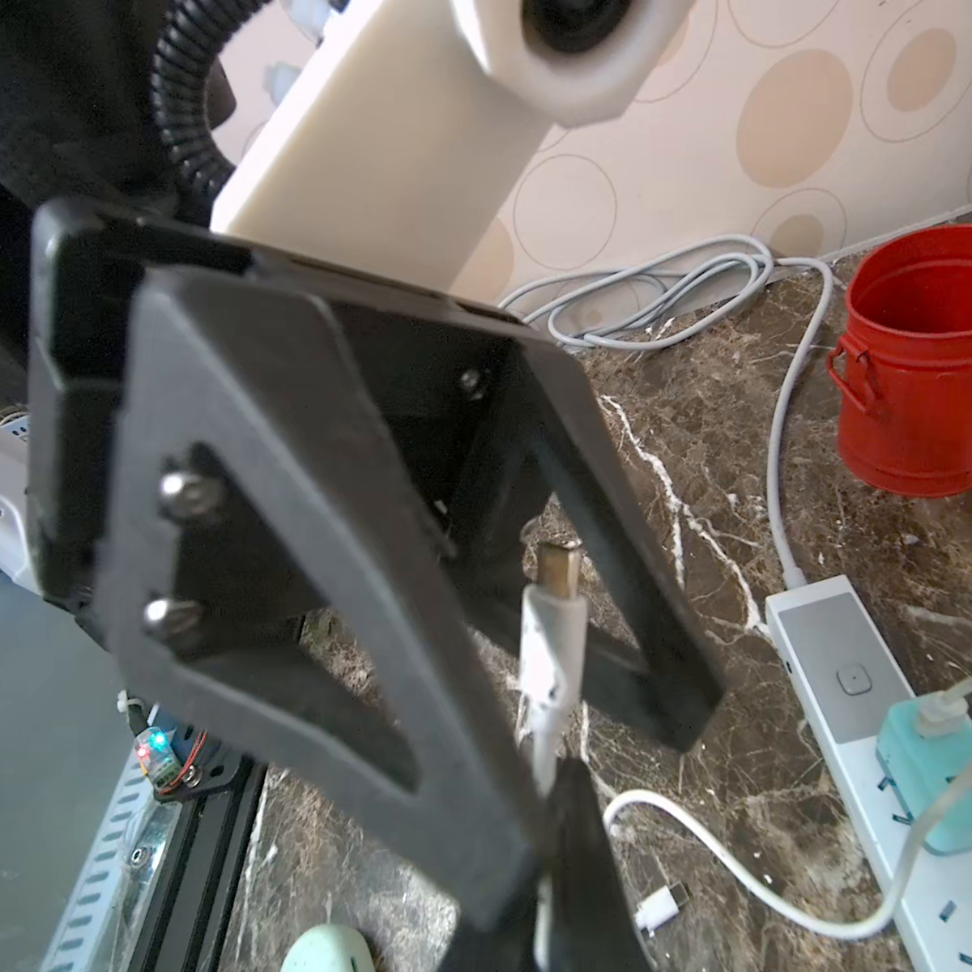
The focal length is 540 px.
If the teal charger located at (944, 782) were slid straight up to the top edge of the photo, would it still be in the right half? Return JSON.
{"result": "yes"}
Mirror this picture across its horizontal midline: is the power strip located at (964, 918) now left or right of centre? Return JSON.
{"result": "right"}
